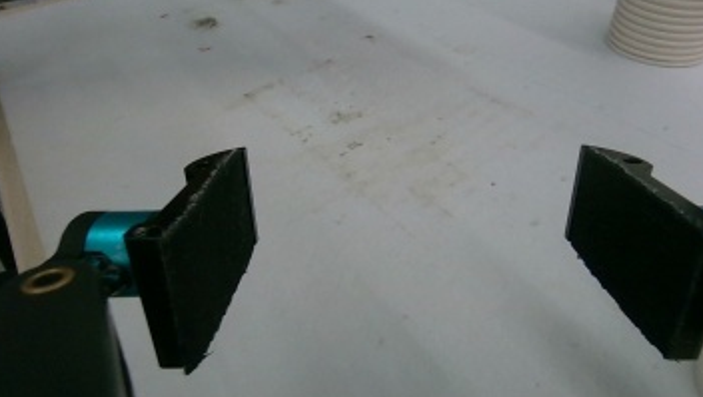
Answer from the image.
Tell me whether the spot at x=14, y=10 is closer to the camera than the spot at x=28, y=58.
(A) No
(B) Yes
(A) No
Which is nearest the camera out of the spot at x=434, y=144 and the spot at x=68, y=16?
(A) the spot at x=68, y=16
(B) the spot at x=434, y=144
(B) the spot at x=434, y=144
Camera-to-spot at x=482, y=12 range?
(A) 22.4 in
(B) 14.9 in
(B) 14.9 in
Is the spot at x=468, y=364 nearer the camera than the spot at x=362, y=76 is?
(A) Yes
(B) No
(A) Yes
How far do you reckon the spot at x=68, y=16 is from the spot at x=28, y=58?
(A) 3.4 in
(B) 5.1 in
(A) 3.4 in
